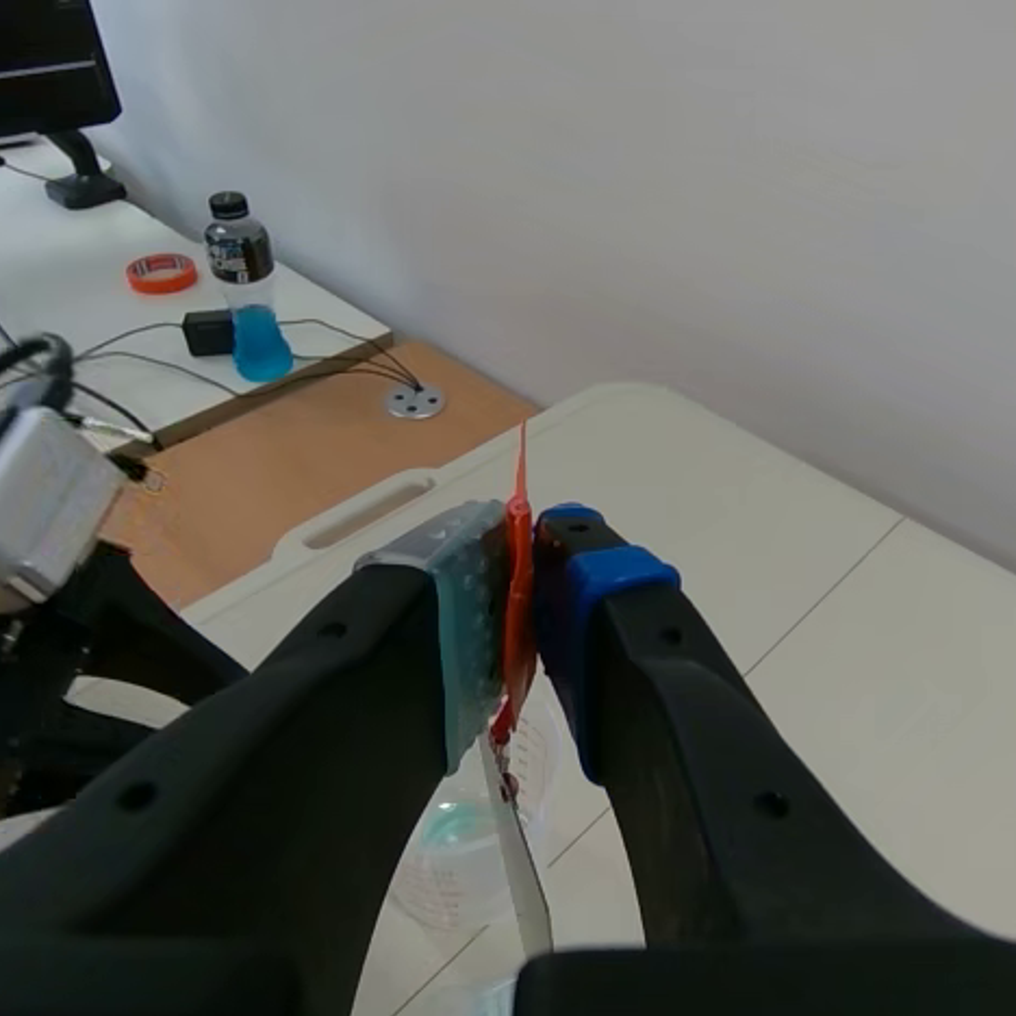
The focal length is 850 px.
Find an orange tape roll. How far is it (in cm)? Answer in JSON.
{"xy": [161, 272], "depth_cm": 124.9}
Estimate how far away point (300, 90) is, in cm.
109.3
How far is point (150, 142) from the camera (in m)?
1.46
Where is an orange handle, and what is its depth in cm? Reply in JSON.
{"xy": [519, 572], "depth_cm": 12.4}
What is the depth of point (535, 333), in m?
1.01
